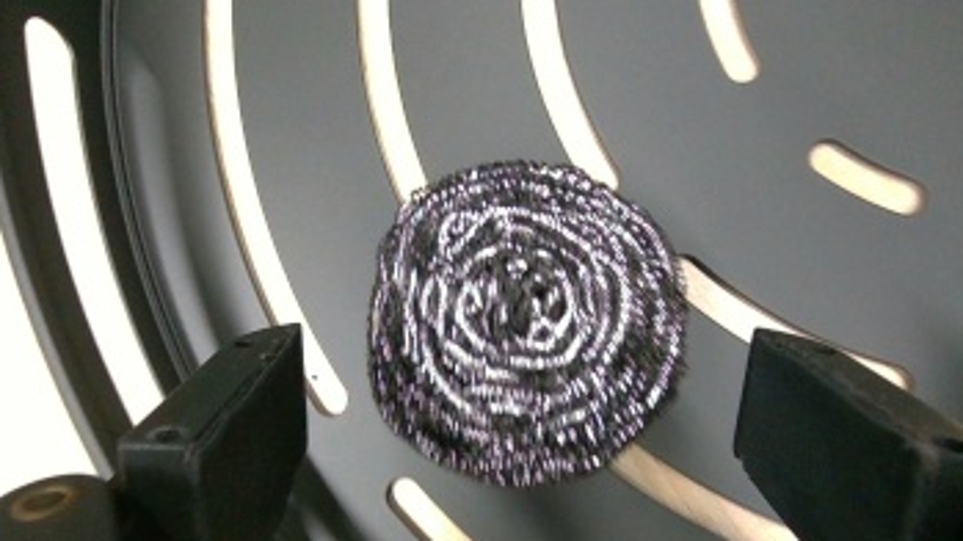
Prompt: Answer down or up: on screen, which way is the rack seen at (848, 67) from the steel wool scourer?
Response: up

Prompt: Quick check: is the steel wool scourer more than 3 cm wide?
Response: yes

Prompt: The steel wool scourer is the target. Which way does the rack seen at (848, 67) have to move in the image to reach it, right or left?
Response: left

